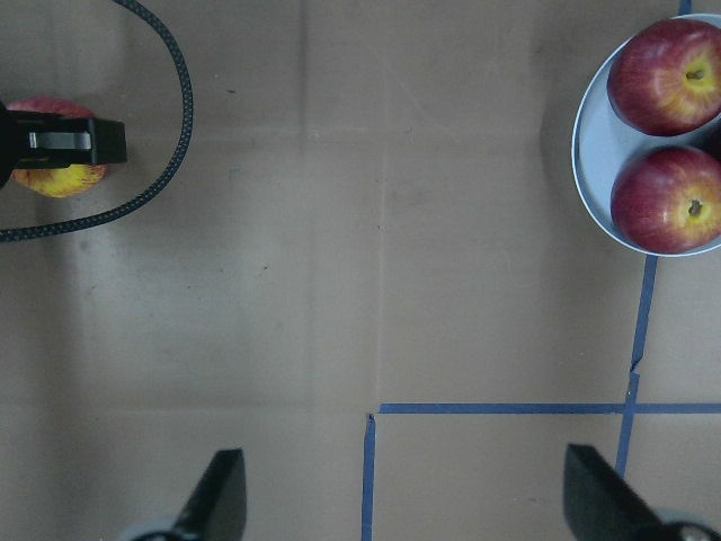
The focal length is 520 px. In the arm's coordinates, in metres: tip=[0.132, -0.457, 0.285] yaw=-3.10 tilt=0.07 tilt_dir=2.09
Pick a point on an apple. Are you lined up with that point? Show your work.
Apple: at (667, 191)
Where the gripper would land: (368, 285)
Gap right in the image ≈ 0.209 m
Gap up in the image ≈ 0.074 m
Image right, in the arm's axes = (cos(yaw), sin(yaw)) = (cos(-3.10), sin(-3.10)) = (-0.999, -0.042)
Image up, in the arm's axes = (-sin(yaw), cos(yaw)) = (0.042, -0.999)
Move = gap right · image right + gap up · image up = 0.209 · (-0.999, -0.042) + 0.074 · (0.042, -0.999) = (-0.206, -0.083) m
New position = tip + move = (0.132, -0.457) + (-0.206, -0.083) = (-0.074, -0.540) m
Length of the move = √((-0.206)² + (-0.083)²) = 0.222 m
Lined up (within 0.02 m)? 0.222 ≥ 0.02, so no
